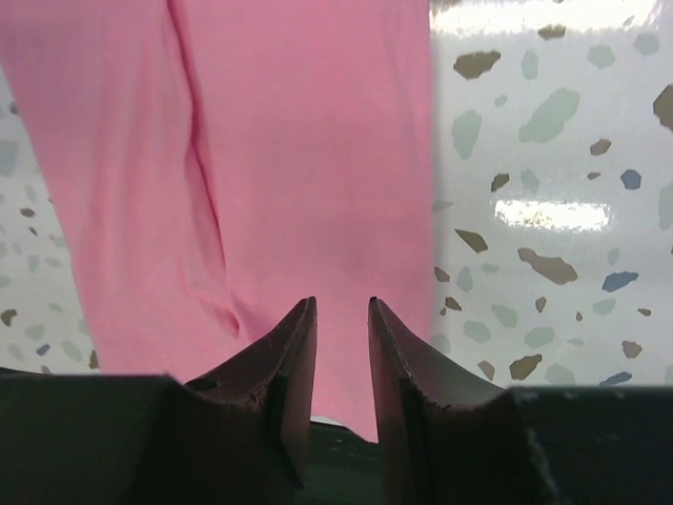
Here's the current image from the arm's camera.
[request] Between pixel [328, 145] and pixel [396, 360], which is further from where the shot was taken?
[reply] Pixel [328, 145] is the farther one.
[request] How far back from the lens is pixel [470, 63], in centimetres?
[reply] That's 18.0 cm.
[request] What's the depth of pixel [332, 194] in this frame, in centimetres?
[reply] Roughly 21.4 cm from the viewpoint.
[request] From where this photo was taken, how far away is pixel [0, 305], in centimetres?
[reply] It's about 29.7 cm away.
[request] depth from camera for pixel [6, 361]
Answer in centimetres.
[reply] Maybe 31.8 cm.
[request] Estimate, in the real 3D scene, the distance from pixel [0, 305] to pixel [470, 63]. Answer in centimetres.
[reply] 34.8 cm or so.
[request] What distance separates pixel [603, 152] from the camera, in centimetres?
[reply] Maybe 18.1 cm.
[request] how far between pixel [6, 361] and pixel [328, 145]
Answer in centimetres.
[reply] Estimated: 31.0 cm.
